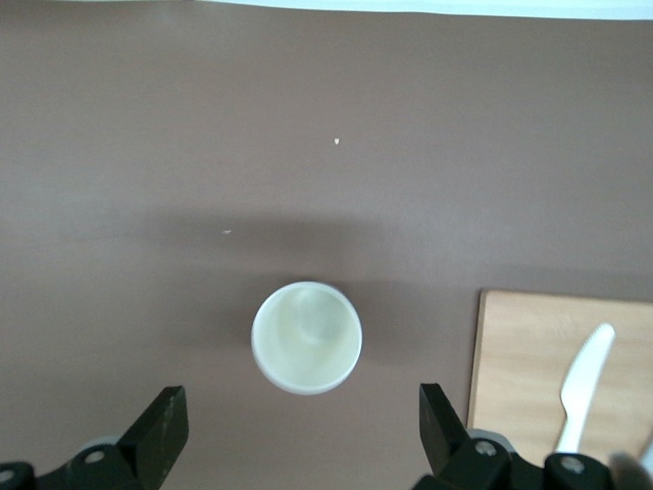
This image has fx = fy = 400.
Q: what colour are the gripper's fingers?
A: black
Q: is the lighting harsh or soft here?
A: fairly soft and dim, with blurry shadows
Q: Under 0.23 m from the camera, the point at (377, 214)? Write 1 for yes and 0 for no.
A: 0
Q: Estimate how far the point at (377, 214) lies from the point at (160, 436) in the physical scene. (in m)
A: 0.255
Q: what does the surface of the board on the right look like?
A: it has a light, natural wood grain.
